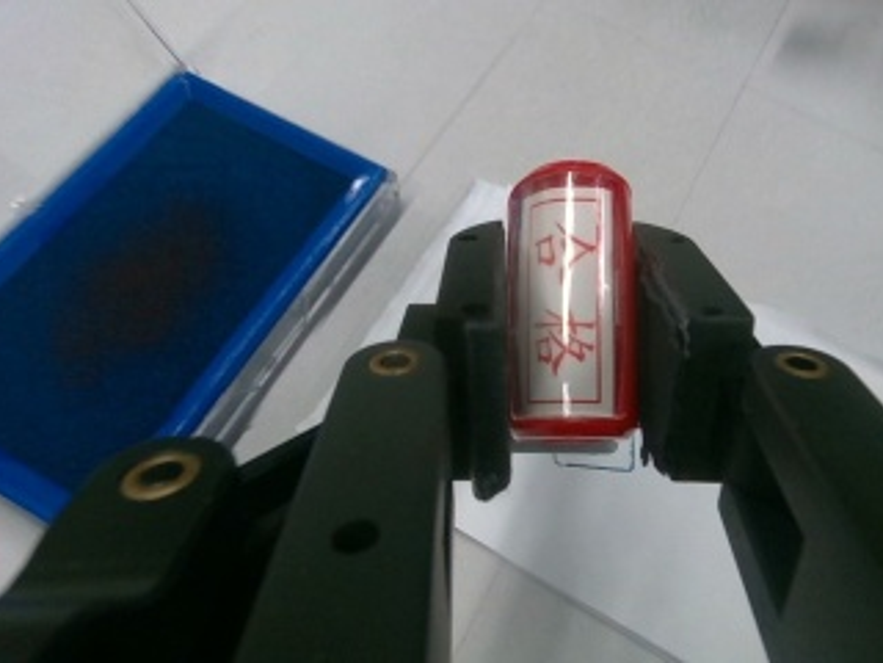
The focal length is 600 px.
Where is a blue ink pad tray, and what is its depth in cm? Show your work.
Pixel: (128, 319)
Edge pixels: (30, 214), (266, 388)
Apparent size = sqrt((266 - 30)**2 + (388 - 214)**2) = 293 px
Actual size ~ 8.6 cm
Depth = focal length * actual size / apparent size = 600 * 8.6 / 293 = 17.6 cm
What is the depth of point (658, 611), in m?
0.164
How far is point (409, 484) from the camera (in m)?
0.060
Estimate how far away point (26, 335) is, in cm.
16.6
